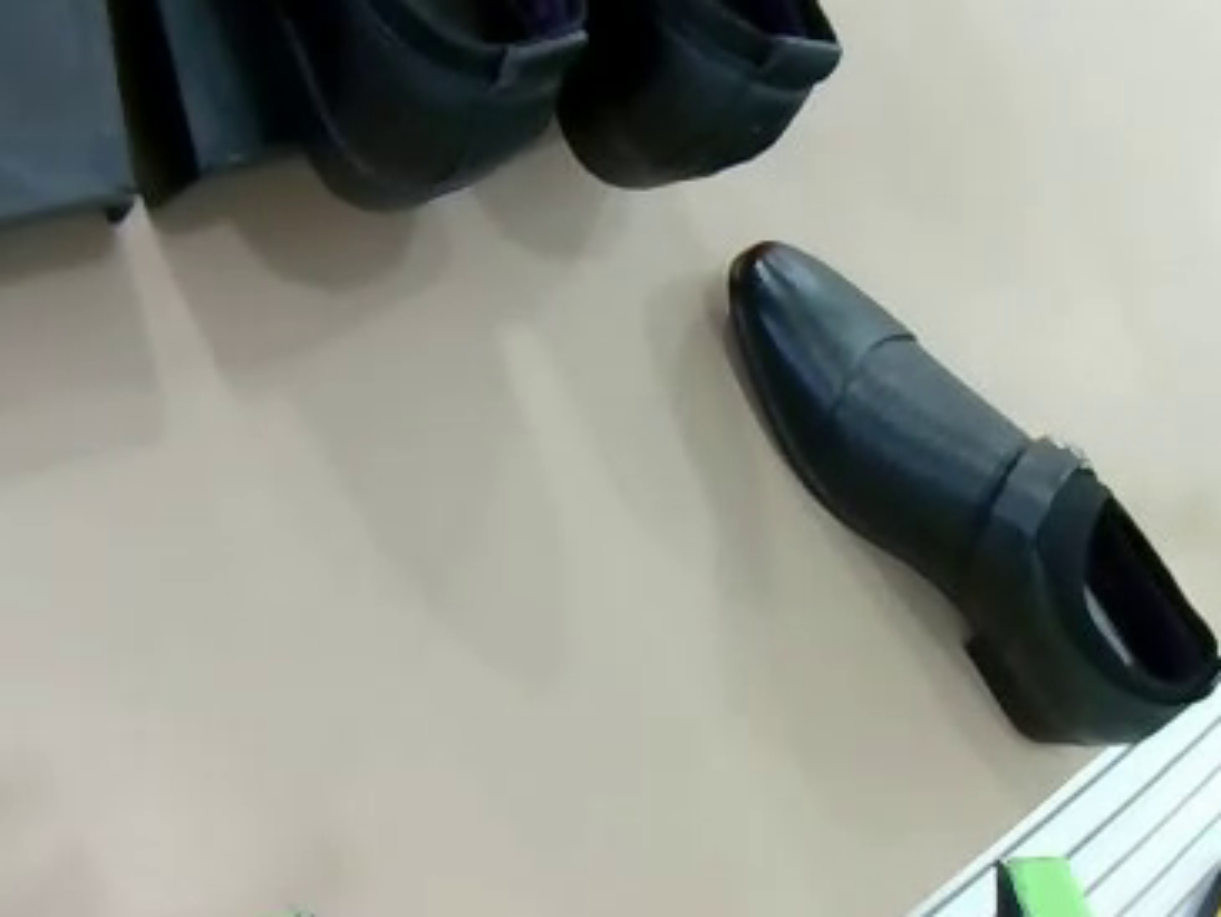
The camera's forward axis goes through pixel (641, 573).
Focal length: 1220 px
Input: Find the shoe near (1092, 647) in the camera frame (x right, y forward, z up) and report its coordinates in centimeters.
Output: (17.7, 46.8, -2.8)
